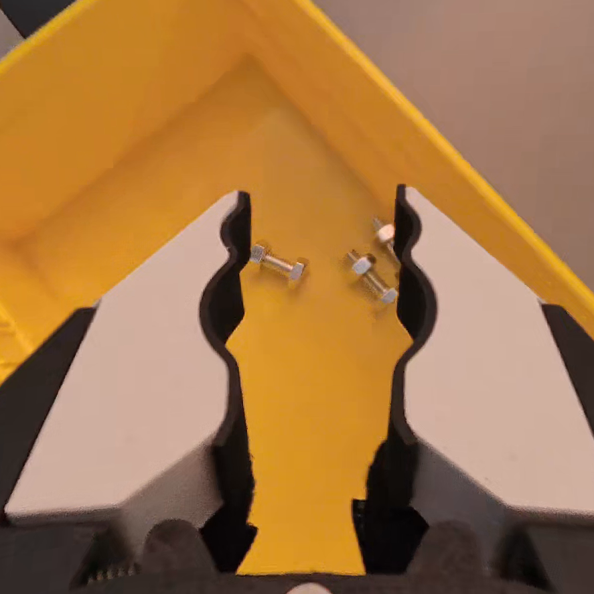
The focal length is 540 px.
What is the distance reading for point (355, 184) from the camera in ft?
1.016

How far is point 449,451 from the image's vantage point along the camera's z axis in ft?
0.230

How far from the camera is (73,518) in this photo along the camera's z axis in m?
0.067

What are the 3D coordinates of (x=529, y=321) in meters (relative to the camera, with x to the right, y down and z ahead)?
(0.039, 0.004, 0.088)

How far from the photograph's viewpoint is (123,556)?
0.070 meters

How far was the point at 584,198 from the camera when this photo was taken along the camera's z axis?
0.295 meters

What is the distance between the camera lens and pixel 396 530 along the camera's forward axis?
0.949ft

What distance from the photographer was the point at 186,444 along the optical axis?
74mm

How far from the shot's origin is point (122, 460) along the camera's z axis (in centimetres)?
7.3

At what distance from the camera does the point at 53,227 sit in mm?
331

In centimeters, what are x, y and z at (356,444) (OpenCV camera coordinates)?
(3.4, 7.8, 30.1)
